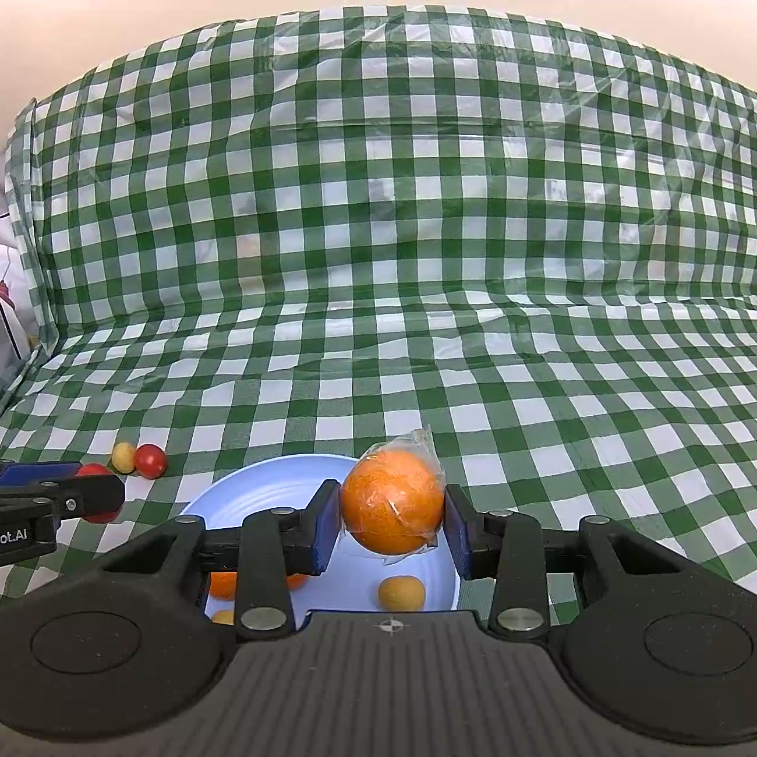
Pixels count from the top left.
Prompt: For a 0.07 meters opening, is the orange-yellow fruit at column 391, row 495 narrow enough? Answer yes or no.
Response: yes

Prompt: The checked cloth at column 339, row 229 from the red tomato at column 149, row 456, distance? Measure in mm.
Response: A straight line from the checked cloth at column 339, row 229 to the red tomato at column 149, row 456 would be 372 millimeters long.

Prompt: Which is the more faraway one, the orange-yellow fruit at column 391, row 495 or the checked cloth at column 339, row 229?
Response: Measured from the camera, the farther of the orange-yellow fruit at column 391, row 495 and the checked cloth at column 339, row 229 is the checked cloth.

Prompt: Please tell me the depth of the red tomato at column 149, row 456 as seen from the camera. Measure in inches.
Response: The distance from the camera to the red tomato at column 149, row 456 is 13.5 inches.

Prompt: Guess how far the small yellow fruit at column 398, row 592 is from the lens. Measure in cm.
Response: In this image, the depth of the small yellow fruit at column 398, row 592 is roughly 23.5 centimeters.

